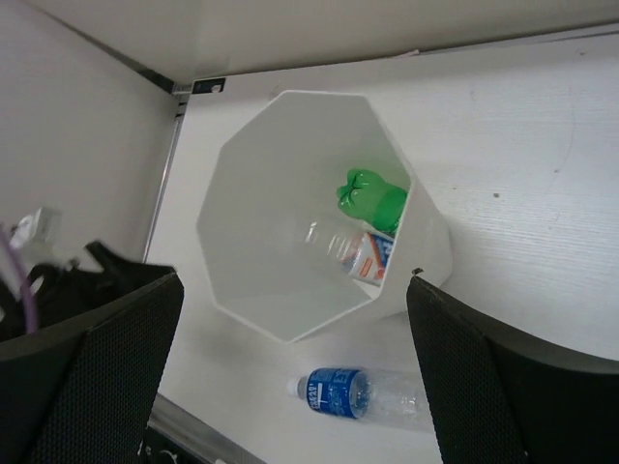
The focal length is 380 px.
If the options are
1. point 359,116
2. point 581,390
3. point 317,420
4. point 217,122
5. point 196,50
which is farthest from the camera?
point 217,122

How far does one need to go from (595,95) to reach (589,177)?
0.346ft

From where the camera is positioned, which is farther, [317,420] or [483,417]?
[317,420]

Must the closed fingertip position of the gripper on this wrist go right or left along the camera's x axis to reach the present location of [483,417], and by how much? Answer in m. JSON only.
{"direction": "right", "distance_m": 0.044}

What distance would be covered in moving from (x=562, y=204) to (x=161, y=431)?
0.79m

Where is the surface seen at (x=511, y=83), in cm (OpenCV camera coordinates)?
(27.8, -21.3, 51.8)

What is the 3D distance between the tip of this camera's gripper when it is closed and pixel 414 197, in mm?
163

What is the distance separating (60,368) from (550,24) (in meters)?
0.65

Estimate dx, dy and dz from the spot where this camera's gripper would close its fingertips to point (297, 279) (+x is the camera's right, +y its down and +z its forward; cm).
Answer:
(-0.9, 3.5, 31.7)

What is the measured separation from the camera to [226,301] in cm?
35.4

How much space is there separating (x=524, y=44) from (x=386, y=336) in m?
0.45

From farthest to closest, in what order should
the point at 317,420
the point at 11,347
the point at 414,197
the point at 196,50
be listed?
the point at 196,50
the point at 317,420
the point at 414,197
the point at 11,347

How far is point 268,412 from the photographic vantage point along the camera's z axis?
0.63 metres

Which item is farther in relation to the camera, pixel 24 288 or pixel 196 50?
pixel 196 50

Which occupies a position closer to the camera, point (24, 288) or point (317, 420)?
point (24, 288)

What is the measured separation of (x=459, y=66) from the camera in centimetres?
56.0

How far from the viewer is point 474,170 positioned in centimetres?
52.4

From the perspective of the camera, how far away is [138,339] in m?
0.11

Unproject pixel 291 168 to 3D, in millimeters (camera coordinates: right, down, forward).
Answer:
(-21, -79, 435)

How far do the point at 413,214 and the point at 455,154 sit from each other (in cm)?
30.5

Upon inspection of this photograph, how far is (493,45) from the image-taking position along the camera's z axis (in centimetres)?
54.1

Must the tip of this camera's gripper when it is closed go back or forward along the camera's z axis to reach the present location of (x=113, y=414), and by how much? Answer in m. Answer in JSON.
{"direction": "back", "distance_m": 0.051}

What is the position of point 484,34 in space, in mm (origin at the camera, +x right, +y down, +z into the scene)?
(254, -297, 546)

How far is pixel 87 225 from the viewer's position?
2.781 ft

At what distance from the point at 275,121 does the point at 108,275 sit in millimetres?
264

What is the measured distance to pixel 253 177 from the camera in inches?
16.27

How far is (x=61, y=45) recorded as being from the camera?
750mm
